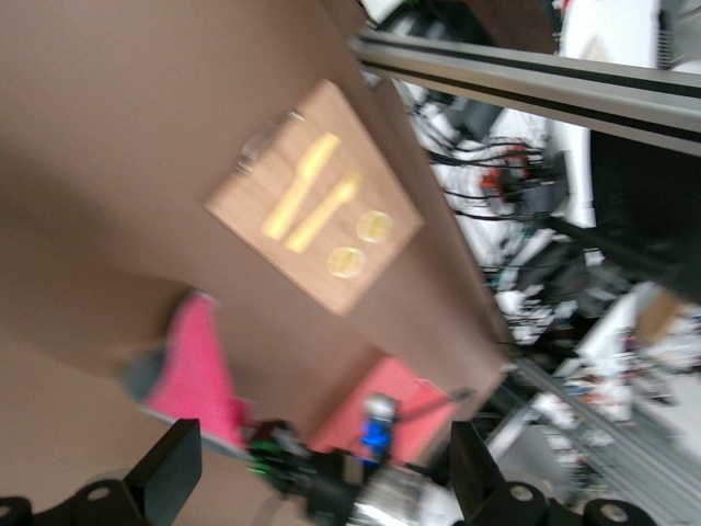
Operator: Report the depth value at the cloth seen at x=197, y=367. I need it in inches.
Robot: 23.6 inches from the camera.
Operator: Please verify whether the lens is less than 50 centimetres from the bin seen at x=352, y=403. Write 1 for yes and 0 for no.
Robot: 0
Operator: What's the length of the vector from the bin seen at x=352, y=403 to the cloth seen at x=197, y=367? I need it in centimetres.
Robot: About 46.0 centimetres.
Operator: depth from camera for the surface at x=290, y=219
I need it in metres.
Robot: It's 0.643 metres away.
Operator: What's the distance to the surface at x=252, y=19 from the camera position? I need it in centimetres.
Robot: The surface at x=252, y=19 sits about 48.6 centimetres away.
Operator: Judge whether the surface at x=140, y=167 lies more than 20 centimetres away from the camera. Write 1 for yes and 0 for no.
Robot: 1
